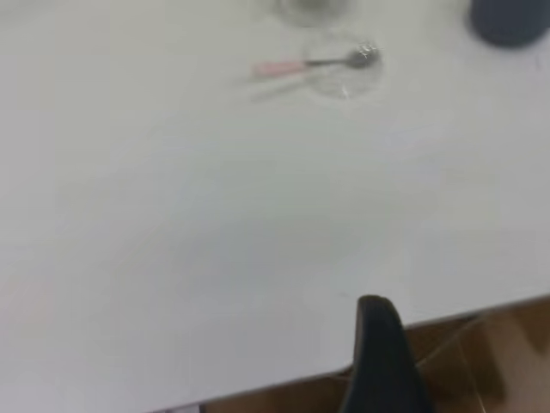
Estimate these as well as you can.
### How far are the spot at pixel (27,168) and the spot at pixel (203,397) from each other in cm? Number only.
29.1

### Range to the spot at pixel (524,342) in cm? Number only.
113.8

### Which is the more faraway one, the spot at pixel (203,397) or the spot at pixel (279,72)?
spot at pixel (279,72)

### Would the spot at pixel (269,248) be more than 30 centimetres from the camera in this shot?
Yes.

### Measure how far the spot at pixel (524,342) and the spot at pixel (279,72) are from each other. Measure in cm. Number only.
88.0

